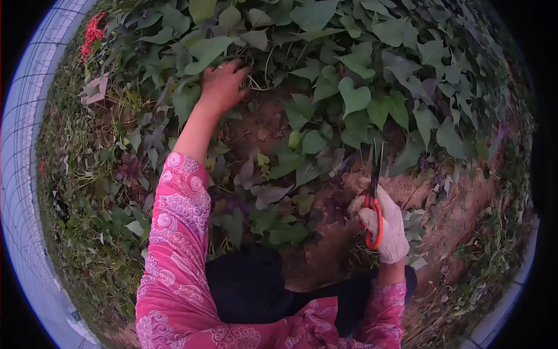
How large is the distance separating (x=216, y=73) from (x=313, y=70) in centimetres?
19.6

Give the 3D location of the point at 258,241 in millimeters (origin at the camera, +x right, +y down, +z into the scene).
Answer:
(-34, 162, 405)

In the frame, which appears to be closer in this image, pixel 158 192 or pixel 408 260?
pixel 158 192

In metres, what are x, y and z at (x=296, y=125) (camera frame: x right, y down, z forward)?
(0.050, -0.102, 0.372)

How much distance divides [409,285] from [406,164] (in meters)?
0.336

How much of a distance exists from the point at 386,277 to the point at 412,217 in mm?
362

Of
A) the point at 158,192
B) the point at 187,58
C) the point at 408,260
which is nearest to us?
the point at 158,192

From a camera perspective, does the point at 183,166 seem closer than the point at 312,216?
Yes

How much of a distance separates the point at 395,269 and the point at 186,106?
1.606 feet

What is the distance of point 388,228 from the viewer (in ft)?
0.714

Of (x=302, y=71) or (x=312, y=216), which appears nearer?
(x=302, y=71)

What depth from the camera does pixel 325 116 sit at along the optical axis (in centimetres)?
36.8

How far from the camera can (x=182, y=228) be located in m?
0.209

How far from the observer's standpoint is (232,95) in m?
0.311

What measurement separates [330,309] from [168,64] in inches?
26.44

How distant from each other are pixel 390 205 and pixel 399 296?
0.618 feet

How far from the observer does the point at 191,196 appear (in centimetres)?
25.9

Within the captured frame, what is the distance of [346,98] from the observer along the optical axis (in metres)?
0.242

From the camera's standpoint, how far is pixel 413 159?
1.135 feet

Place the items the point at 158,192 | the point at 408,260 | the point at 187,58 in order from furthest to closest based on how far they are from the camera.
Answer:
1. the point at 408,260
2. the point at 187,58
3. the point at 158,192

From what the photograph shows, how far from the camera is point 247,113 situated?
0.462m

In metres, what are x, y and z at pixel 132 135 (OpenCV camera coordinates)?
(-0.446, -0.120, 0.433)

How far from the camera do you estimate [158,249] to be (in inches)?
6.85
